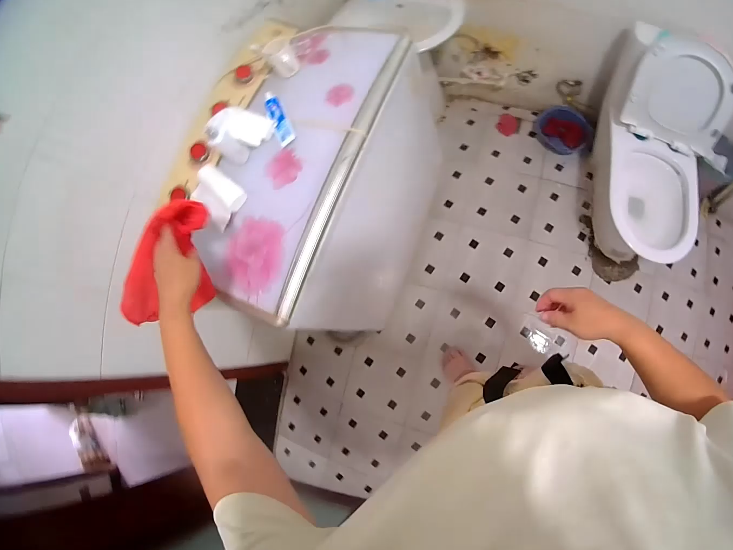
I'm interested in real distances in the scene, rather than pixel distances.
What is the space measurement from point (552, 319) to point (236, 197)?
2.151 ft

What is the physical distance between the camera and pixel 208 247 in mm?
718

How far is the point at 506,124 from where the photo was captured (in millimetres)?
1314

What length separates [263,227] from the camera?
2.201ft

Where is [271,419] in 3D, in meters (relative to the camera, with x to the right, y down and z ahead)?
(-0.497, 0.700, 1.502)

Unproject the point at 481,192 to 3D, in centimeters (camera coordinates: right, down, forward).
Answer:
(48.3, -35.8, 133.0)

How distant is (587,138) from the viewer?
3.711 feet

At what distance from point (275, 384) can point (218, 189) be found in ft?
3.568

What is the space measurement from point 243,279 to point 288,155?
0.911 ft

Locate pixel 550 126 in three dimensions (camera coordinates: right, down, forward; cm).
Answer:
(79.2, -68.2, 121.4)

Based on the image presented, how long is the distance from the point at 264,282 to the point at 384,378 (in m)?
0.858

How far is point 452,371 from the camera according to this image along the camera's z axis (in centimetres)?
122.8

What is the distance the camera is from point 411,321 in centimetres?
135.3

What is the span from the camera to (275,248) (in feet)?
2.169

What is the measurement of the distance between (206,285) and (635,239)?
3.990ft

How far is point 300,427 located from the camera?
144.4cm

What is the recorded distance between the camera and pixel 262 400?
152.9 centimetres
